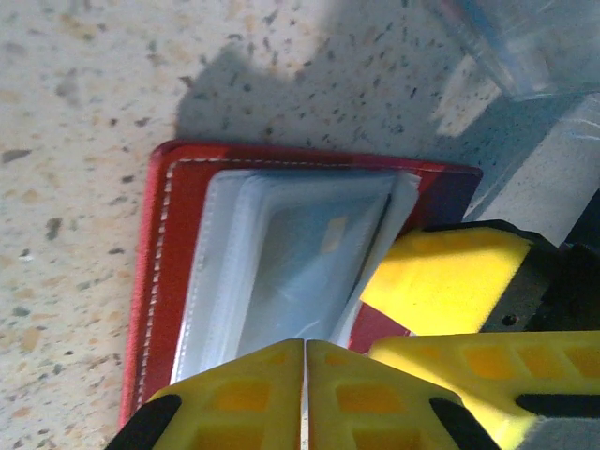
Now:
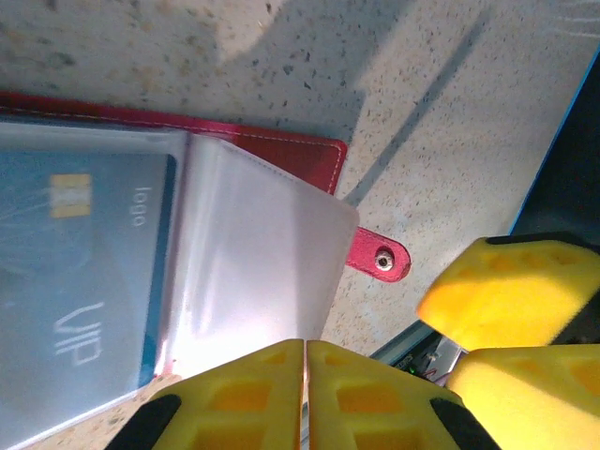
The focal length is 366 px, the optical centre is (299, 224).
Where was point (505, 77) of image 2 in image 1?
[566, 171]
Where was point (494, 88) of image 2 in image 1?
[558, 179]
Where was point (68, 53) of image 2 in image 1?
[403, 125]
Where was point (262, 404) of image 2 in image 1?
on the gripper
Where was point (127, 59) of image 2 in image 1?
[421, 132]
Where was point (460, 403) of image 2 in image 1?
on the gripper
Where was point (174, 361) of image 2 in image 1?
hidden
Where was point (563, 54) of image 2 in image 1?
out of view
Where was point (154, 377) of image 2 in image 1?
hidden
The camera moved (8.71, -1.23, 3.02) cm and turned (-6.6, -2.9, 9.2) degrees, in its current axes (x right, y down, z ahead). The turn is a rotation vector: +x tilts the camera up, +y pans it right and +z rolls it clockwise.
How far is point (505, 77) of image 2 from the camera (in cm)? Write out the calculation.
In image 1: (566, 171)
Lens distortion: small
Without the rotation = (566, 171) rotated by (6.6, 2.9, -9.2) degrees = (588, 77)
Parallax in x = 588 - 505 = 83 px
Pixels from centre = 588 - 299 = 289 px
Depth = (focal length * move right - pixels from centre * move ahead) / parallax = (366 * 8.71 - 289 * 3.02) / 83 = (3187.86 - 872.78) / 83 = 2315.08 / 83 = 27.9 cm
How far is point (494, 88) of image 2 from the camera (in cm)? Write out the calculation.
In image 1: (558, 179)
Lens distortion: small
Without the rotation = (558, 179) rotated by (6.6, 2.9, -9.2) degrees = (580, 87)
Parallax in x = 580 - 494 = 86 px
Pixels from centre = 580 - 299 = 281 px
Depth = (focal length * move right - pixels from centre * move ahead) / parallax = (366 * 8.71 - 281 * 3.02) / 86 = (3187.86 - 848.62) / 86 = 2339.24 / 86 = 27.2 cm
